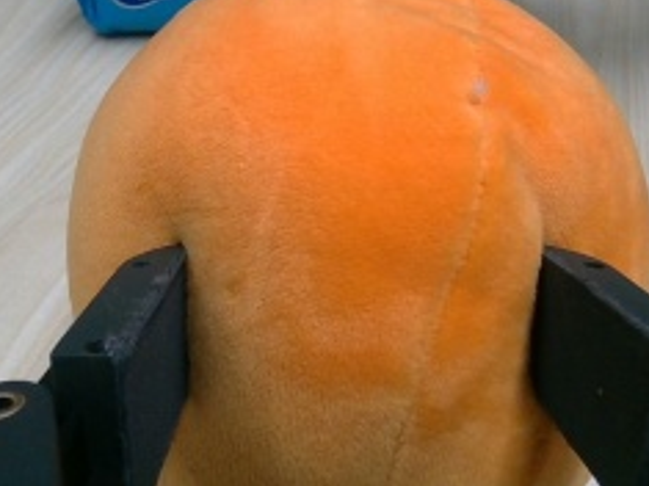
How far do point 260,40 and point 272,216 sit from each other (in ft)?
0.090

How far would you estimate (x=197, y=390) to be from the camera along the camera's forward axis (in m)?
0.086

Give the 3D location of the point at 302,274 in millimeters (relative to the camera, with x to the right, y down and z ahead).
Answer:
(-3, 4, 78)

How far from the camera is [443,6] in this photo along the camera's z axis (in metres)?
0.094

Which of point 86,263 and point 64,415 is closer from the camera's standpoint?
point 64,415

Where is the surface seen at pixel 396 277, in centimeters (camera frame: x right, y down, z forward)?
(0.9, 0.5, 7.9)

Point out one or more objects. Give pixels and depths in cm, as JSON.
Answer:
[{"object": "plush ball", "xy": [357, 236], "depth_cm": 7.8}]

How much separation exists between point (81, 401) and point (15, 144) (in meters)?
0.205

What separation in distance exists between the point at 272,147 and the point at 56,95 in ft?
0.707

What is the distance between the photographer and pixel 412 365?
79 millimetres

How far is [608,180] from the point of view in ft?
0.322

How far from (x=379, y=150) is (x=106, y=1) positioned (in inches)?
9.64

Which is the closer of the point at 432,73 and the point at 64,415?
the point at 64,415

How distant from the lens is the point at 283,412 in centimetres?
7.9

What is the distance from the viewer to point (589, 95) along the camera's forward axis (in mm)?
101

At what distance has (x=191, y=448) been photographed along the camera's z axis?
0.087 meters

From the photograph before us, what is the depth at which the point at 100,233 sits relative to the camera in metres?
0.094
